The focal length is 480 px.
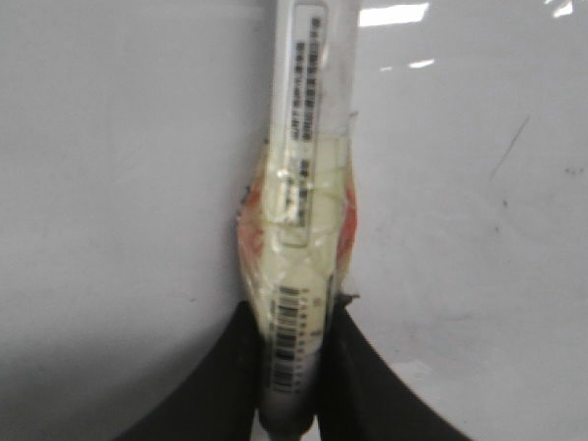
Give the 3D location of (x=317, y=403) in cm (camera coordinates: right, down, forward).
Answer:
(0.5, 4.0, 10.7)

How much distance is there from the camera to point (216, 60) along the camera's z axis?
0.105 m

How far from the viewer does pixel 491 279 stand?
0.135 metres

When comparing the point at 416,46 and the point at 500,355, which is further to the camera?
the point at 500,355

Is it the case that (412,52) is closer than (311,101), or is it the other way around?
(311,101)

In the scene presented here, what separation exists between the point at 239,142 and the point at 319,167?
0.030 metres

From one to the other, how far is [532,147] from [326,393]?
3.14 inches

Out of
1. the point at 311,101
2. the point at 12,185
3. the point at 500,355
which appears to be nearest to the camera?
the point at 311,101

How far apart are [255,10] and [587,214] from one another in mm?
102

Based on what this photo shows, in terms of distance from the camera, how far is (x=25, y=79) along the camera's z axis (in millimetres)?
103

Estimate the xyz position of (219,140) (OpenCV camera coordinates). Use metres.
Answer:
(-0.017, -0.019, 0.111)

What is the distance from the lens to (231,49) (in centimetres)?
10.5

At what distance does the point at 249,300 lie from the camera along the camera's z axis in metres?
0.105

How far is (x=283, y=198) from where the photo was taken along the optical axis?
0.090 metres

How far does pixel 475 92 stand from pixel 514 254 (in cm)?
4.7

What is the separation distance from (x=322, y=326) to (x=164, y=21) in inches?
2.86

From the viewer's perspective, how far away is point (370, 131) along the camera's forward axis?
116 millimetres

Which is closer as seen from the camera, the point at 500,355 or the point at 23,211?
the point at 23,211

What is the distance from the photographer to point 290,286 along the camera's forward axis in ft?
0.310

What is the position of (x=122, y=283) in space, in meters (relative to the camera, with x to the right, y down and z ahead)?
(-0.043, 0.016, 0.122)

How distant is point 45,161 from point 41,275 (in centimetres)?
2.8

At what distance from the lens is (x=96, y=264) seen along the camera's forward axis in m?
0.119

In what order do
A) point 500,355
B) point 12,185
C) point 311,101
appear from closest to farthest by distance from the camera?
1. point 311,101
2. point 12,185
3. point 500,355
